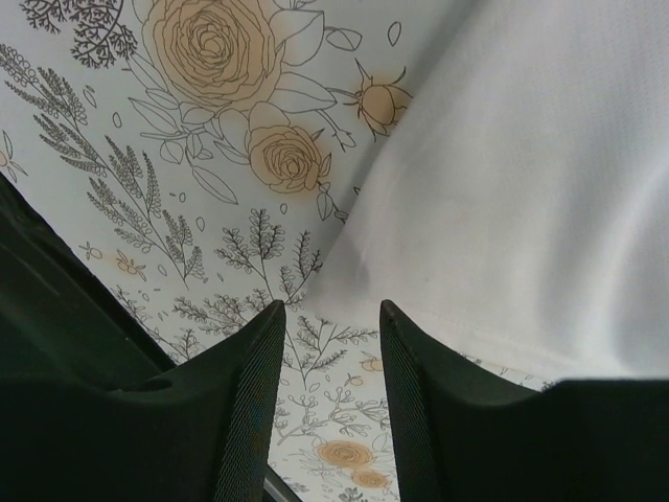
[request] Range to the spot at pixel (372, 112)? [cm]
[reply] Depth: 13cm.
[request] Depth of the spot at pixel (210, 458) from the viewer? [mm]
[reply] 62mm.
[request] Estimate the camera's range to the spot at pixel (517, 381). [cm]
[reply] Its depth is about 21cm.
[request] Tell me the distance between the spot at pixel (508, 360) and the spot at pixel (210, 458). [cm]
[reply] approx 17cm
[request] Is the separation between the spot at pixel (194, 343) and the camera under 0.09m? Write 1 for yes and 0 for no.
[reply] 0
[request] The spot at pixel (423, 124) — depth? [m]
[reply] The camera is 0.13m from the spot at pixel (423, 124).
